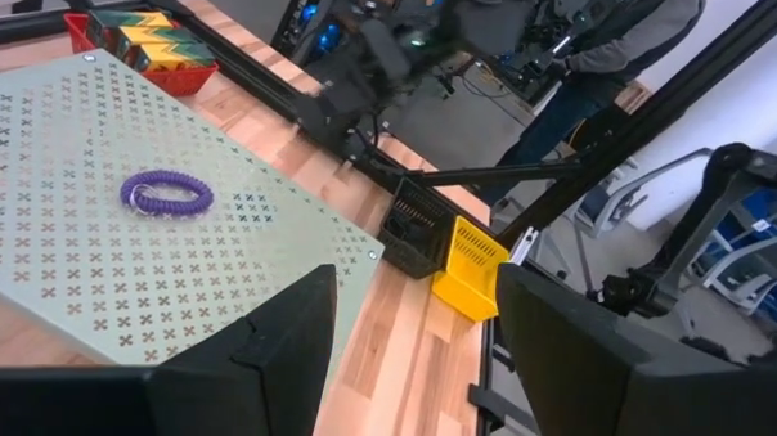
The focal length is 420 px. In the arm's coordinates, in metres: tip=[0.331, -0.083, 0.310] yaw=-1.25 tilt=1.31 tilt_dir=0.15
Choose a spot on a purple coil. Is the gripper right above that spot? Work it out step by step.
Purple coil: at (151, 205)
Where the gripper would land: below the picture
Error right in the picture ≈ -0.095 m
Error up in the picture ≈ 0.152 m
Picture right, in the arm's axes = (cos(yaw), sin(yaw)) = (cos(-1.25), sin(-1.25)) = (0.315, -0.949)
Picture up, in the arm's axes = (-sin(yaw), cos(yaw)) = (0.949, 0.315)
Move = error right × picture right + error up × picture up = -0.095 × (0.315, -0.949) + 0.152 × (0.949, 0.315) = (0.114, 0.138) m
Goal = tip + move = (0.331, -0.083) + (0.114, 0.138) = (0.445, 0.055) m
Length of the move = √(0.114² + 0.138²) = 0.179 m
Lined up (within 0.02 m)? 0.179 ≥ 0.02, so no
